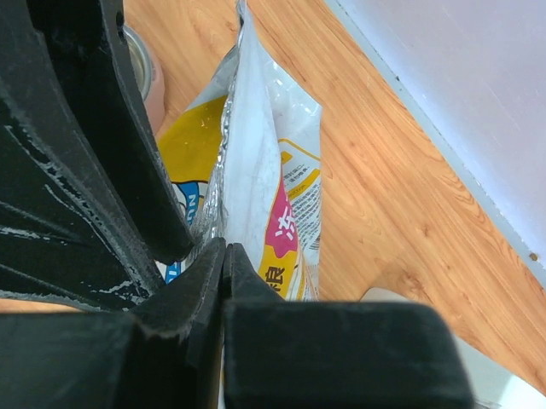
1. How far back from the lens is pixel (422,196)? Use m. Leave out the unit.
0.501
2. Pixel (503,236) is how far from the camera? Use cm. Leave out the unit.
52.9
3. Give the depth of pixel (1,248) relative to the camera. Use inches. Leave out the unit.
3.5
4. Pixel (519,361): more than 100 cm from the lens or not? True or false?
False.
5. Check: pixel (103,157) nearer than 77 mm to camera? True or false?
False.
